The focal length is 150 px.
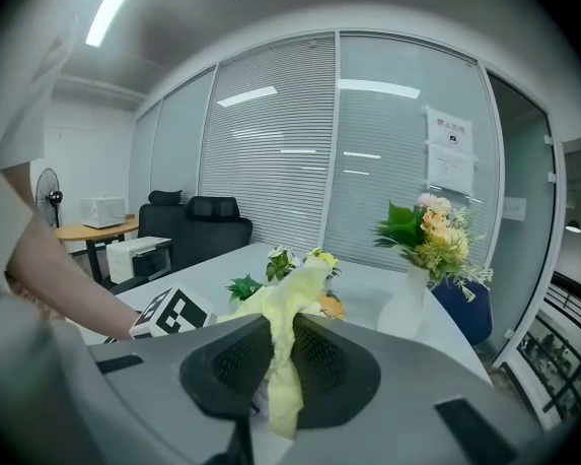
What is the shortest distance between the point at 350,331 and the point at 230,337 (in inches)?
2.39

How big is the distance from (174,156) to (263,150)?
1183mm

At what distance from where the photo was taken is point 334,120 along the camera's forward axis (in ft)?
2.602

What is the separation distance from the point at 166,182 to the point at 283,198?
5.002 ft

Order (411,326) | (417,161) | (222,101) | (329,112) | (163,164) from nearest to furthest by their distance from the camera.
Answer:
1. (411,326)
2. (417,161)
3. (329,112)
4. (222,101)
5. (163,164)

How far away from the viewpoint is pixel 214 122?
3.603 feet

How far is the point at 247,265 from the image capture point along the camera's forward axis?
0.654m

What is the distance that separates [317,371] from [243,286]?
12.70 inches

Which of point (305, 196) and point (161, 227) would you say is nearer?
point (305, 196)

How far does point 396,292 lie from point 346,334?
35.3cm

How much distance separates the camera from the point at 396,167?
0.731 meters

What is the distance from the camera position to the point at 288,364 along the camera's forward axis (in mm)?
92

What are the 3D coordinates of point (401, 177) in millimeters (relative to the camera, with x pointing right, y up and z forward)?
(615, 310, 731)

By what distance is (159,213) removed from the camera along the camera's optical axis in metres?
1.119

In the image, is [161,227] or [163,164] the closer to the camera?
[161,227]

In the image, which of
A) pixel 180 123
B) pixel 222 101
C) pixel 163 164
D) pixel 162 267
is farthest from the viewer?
pixel 163 164

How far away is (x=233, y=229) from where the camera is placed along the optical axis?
38.25 inches

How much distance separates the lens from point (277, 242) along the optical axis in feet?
3.398

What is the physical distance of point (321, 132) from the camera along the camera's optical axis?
0.839 m

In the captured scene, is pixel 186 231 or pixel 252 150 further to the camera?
pixel 252 150

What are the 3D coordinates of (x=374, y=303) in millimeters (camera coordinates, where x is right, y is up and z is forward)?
(293, -240, 465)

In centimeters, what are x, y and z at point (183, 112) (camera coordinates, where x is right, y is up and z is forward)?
(-119.2, 138.2, 124.9)

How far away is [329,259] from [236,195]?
91.1 cm
